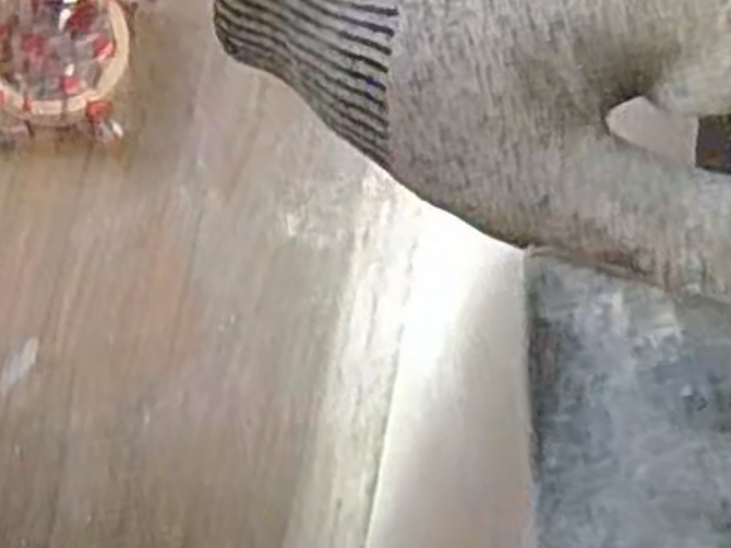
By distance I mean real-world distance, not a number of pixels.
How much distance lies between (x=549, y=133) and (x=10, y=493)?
516mm

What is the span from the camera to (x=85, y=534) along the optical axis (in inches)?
25.63

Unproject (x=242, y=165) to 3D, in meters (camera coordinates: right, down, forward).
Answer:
(-0.080, -0.070, 0.705)

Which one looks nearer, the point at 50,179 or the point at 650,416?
the point at 650,416

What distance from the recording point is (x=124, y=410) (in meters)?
0.663

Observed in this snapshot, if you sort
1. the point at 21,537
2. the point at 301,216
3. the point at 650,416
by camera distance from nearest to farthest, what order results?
the point at 650,416 < the point at 21,537 < the point at 301,216

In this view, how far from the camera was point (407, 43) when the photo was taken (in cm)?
23.1

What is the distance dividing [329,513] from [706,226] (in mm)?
485

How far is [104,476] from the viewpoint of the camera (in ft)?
2.158

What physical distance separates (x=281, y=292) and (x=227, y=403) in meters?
0.078

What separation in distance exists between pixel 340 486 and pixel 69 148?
0.875 ft

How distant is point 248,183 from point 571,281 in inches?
21.46

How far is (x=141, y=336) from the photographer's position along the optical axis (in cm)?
67.4

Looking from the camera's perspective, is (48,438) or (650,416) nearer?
(650,416)

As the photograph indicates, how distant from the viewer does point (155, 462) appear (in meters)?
0.664

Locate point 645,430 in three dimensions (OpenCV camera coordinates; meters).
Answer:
(0.039, 0.022, 0.176)

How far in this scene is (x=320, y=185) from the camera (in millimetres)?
713

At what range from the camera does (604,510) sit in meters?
0.172

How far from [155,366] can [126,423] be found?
3.9 centimetres

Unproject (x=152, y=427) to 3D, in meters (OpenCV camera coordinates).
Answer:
(-0.130, 0.094, 0.665)

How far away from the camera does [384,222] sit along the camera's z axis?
719 mm

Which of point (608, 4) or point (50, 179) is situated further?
point (50, 179)

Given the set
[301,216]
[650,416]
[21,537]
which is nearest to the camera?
[650,416]
